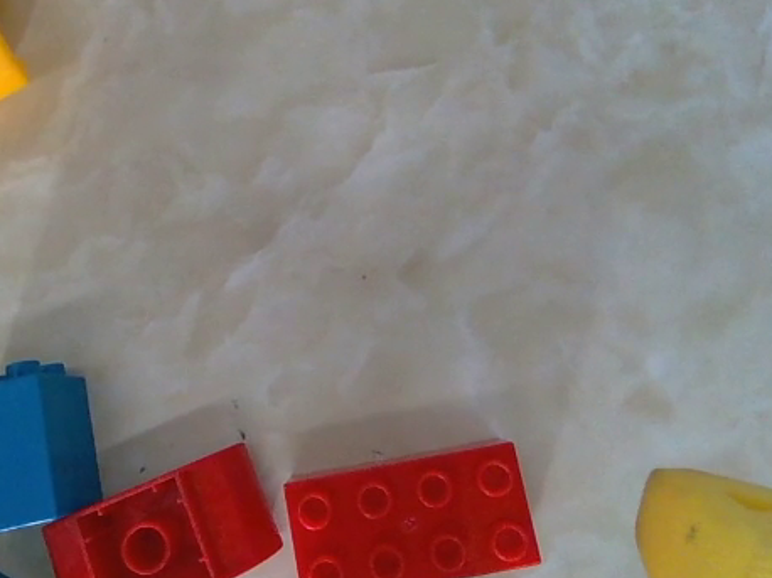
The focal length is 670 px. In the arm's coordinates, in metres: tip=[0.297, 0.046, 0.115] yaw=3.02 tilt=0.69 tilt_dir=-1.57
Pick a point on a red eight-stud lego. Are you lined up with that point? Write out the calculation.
Red eight-stud lego: pixel (412, 521)
Going straight down, the gripper lands at: (348, 453)
Gap right in the image ≈ 0.017 m
Gap up in the image ≈ -0.016 m
Image right, in the arm's axes = (cos(yaw), sin(yaw)) = (cos(3.02), sin(3.02)) = (-0.993, 0.121)
Image up, in the arm's axes = (-sin(yaw), cos(yaw)) = (-0.121, -0.993)
Move = gap right × image right + gap up × image up = 0.017 × (-0.993, 0.121) + (-0.016) × (-0.121, -0.993) = (-0.015, 0.018) m
Target = tip + move = (0.297, 0.046) + (-0.015, 0.018) = (0.282, 0.064) m
Length of the move = √((-0.015)² + 0.018²) = 0.023 m
Lined up (within 0.02 m)? 0.023 ≥ 0.02, so no
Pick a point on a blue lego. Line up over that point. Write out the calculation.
Blue lego: pixel (16, 438)
Going straight down, the gripper lands at: (348, 453)
Gap right in the image ≈ -0.086 m
Gap up in the image ≈ 0.006 m
Image right, in the arm's axes = (cos(yaw), sin(yaw)) = (cos(3.02), sin(3.02)) = (-0.993, 0.121)
Image up, in the arm's axes = (-sin(yaw), cos(yaw)) = (-0.121, -0.993)
Move = gap right × image right + gap up × image up = -0.086 × (-0.993, 0.121) + 0.006 × (-0.121, -0.993) = (0.085, -0.016) m
Target = tip + move = (0.297, 0.046) + (0.085, -0.016) = (0.382, 0.030) m
Length of the move = √(0.085² + (-0.016)²) = 0.086 m
Lined up before moving (within 0.02 m)? 0.086 ≥ 0.02, so no
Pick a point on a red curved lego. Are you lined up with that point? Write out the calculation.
Red curved lego: pixel (160, 540)
Going straight down, the gripper lands at: (348, 453)
Gap right in the image ≈ -0.050 m
Gap up in the image ≈ -0.021 m
Image right, in the arm's axes = (cos(yaw), sin(yaw)) = (cos(3.02), sin(3.02)) = (-0.993, 0.121)
Image up, in the arm's axes = (-sin(yaw), cos(yaw)) = (-0.121, -0.993)
Move = gap right × image right + gap up × image up = -0.050 × (-0.993, 0.121) + (-0.021) × (-0.121, -0.993) = (0.052, 0.015) m
Target = tip + move = (0.297, 0.046) + (0.052, 0.015) = (0.349, 0.061) m
Length of the move = √(0.052² + 0.015²) = 0.054 m
Lined up (within 0.02 m)? 0.054 ≥ 0.02, so no
